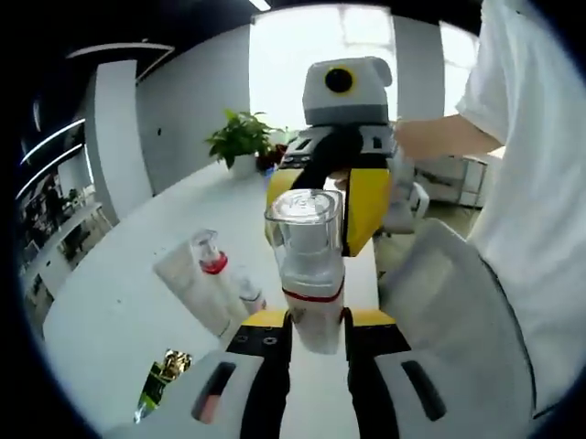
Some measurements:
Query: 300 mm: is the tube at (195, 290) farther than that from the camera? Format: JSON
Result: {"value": false}
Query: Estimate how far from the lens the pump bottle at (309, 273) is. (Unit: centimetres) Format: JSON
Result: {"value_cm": 8}
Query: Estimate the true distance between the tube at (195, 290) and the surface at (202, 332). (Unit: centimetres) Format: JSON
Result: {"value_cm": 14}
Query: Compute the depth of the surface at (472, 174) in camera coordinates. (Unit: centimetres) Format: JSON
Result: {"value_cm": 178}
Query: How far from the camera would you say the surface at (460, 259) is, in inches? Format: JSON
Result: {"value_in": 8}
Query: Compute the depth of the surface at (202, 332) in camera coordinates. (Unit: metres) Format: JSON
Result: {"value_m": 0.26}
